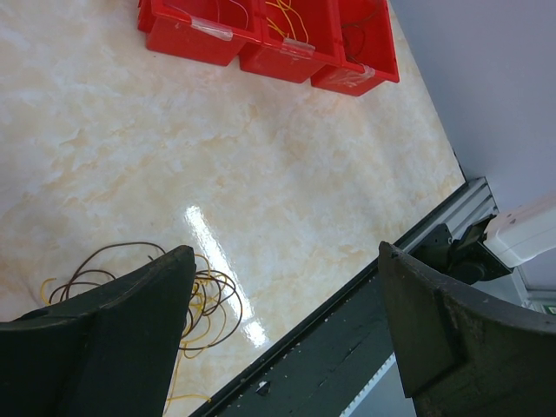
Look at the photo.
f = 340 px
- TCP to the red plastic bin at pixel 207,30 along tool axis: 28.2 cm
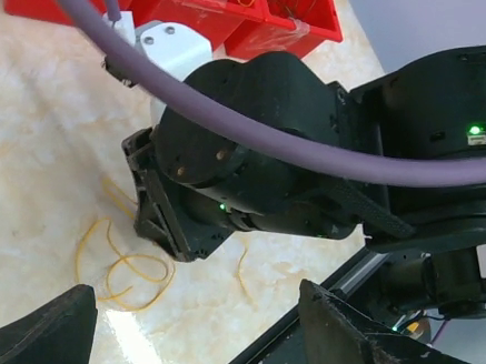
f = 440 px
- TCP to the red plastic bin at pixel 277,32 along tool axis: 38.3 cm
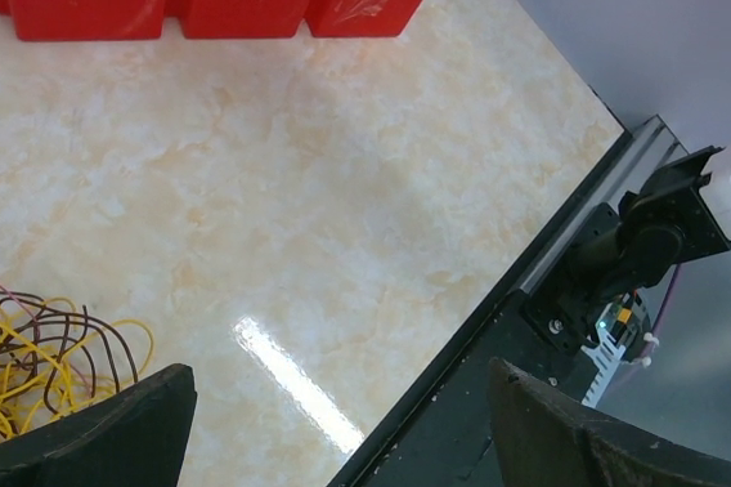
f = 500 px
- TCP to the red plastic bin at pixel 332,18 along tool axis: 40.8 cm
